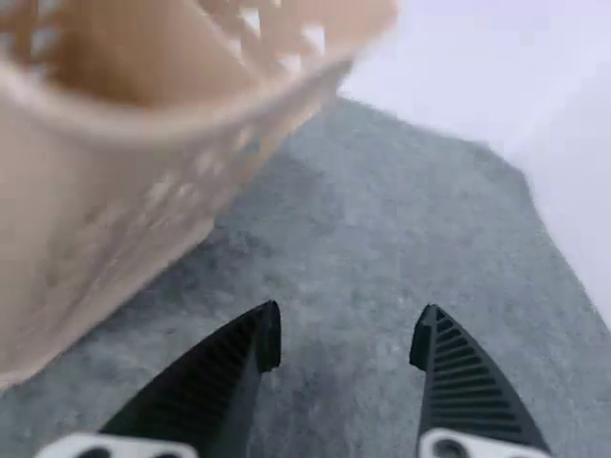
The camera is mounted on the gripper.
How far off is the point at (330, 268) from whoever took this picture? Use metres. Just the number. 0.288
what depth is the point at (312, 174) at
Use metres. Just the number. 0.349
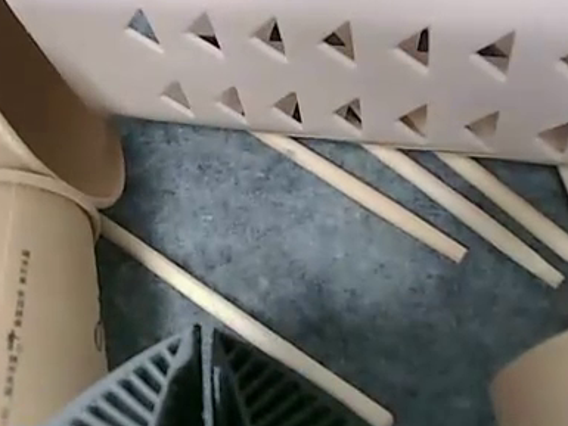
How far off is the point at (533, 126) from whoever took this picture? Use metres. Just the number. 0.159
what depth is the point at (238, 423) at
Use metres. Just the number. 0.106
